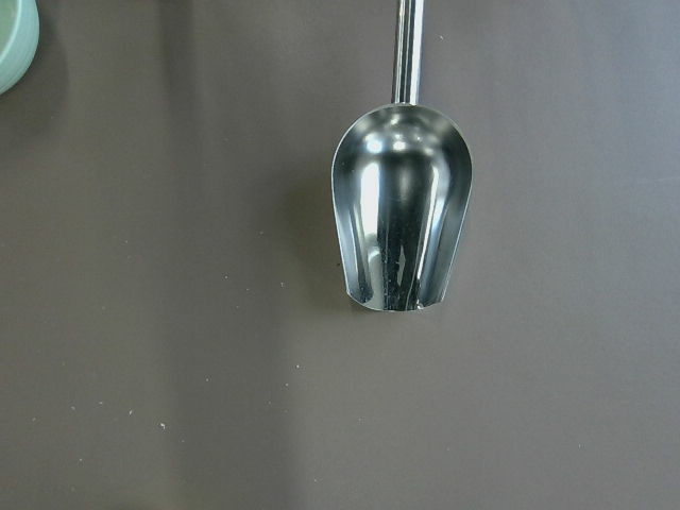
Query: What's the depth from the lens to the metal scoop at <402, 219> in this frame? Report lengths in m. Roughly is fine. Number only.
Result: 0.35
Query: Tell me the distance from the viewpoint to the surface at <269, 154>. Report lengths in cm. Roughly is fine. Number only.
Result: 38
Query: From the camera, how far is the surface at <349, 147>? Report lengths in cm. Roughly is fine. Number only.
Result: 34
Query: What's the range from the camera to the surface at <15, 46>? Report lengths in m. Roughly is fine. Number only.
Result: 0.33
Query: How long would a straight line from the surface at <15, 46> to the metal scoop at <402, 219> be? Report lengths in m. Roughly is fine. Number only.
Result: 0.29
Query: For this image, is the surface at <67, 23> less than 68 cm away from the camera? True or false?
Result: true
